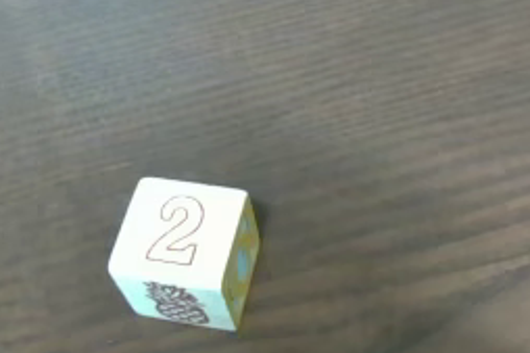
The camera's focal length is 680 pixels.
Prompt: I need the width of the block located at (186, 245).
A: 0.026 m
B: 0.039 m
C: 0.056 m
D: 0.018 m
Response: B: 0.039 m

Prompt: how far away is the block located at (186, 245) from the camera in this shot
A: 0.099 m
B: 0.173 m
Response: B: 0.173 m

